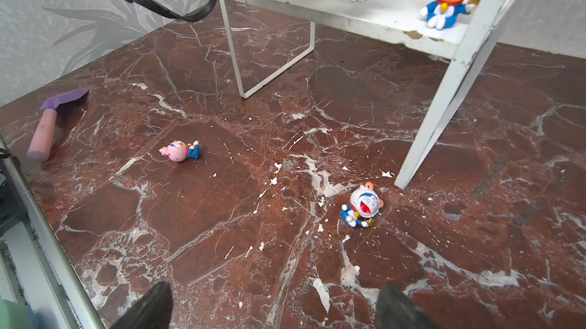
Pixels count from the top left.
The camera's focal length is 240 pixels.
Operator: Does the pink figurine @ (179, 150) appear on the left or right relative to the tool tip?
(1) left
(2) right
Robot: 1
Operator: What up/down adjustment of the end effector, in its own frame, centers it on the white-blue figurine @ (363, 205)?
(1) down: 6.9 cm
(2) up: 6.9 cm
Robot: 1
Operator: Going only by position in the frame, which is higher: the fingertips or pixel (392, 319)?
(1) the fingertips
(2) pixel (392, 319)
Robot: 1
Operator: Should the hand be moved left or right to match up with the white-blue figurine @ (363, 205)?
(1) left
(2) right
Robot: 2
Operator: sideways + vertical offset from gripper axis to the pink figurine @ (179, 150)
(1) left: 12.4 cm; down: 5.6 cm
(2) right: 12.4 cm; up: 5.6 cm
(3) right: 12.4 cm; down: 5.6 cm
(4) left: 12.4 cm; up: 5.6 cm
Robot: 1
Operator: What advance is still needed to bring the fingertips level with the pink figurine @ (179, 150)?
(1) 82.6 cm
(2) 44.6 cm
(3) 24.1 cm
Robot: 3
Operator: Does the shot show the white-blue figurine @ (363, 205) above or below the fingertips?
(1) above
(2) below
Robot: 1
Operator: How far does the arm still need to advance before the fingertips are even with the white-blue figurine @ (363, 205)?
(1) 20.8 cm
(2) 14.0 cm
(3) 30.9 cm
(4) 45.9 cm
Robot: 2
